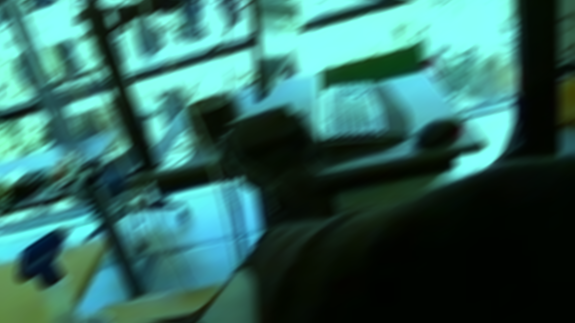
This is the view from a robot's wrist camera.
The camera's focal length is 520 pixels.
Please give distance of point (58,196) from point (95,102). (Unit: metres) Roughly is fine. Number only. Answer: 1.4
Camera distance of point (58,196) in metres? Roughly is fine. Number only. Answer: 1.9
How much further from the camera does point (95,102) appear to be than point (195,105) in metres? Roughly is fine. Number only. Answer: 1.8
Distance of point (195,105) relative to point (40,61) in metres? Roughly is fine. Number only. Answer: 2.3
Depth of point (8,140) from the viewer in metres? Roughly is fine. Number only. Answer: 3.3
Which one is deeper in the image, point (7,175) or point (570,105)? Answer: point (570,105)
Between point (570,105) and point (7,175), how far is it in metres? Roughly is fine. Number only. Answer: 2.9
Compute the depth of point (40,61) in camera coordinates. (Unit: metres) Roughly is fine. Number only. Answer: 3.2
